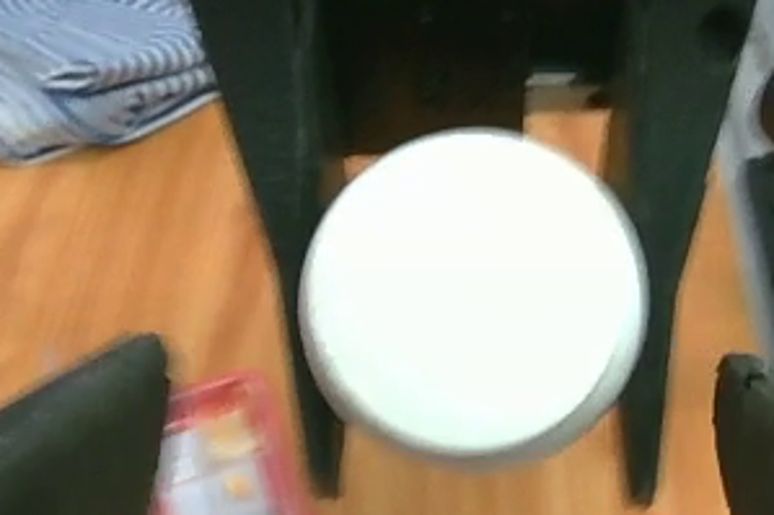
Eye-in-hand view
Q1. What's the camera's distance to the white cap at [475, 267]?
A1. Approximately 12.2 centimeters.

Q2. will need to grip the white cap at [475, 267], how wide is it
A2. Close to 4.2 centimeters.

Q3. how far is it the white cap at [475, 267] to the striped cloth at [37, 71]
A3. Roughly 54.6 centimeters.

